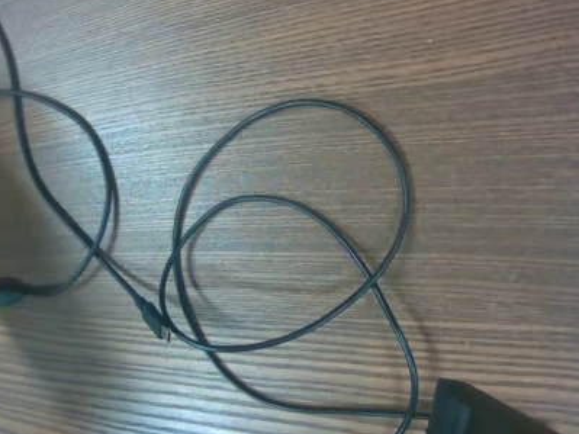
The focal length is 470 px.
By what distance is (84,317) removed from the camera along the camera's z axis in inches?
12.26

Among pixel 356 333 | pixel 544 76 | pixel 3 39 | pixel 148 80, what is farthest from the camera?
pixel 3 39

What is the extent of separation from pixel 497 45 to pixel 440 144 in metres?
0.05

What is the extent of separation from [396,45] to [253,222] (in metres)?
0.12

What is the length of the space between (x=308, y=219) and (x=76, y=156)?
16.6cm

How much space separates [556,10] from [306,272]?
6.48 inches

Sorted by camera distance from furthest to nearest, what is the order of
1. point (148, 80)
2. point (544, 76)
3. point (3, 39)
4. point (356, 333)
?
1. point (3, 39)
2. point (148, 80)
3. point (356, 333)
4. point (544, 76)

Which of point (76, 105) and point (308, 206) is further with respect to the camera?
point (76, 105)

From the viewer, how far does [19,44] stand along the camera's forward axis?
0.31 m

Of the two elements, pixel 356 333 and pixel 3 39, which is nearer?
pixel 356 333

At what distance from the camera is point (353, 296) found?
0.24 metres

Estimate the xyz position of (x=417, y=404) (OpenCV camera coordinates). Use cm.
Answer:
(6.5, 9.8, 25.4)

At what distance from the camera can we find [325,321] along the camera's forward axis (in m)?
0.24

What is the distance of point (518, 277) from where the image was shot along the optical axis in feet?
0.78

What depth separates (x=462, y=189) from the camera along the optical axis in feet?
0.79

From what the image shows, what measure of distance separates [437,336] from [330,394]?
0.219 feet

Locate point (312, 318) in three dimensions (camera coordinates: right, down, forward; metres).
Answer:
(0.012, 0.057, 0.266)

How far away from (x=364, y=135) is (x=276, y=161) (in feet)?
0.16

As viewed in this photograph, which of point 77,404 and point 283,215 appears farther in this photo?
point 77,404

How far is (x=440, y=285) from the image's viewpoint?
0.25 m

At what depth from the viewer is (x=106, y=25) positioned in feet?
0.95

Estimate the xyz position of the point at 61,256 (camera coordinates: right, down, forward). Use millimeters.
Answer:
(-162, 28, 314)

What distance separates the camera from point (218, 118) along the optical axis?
0.27m
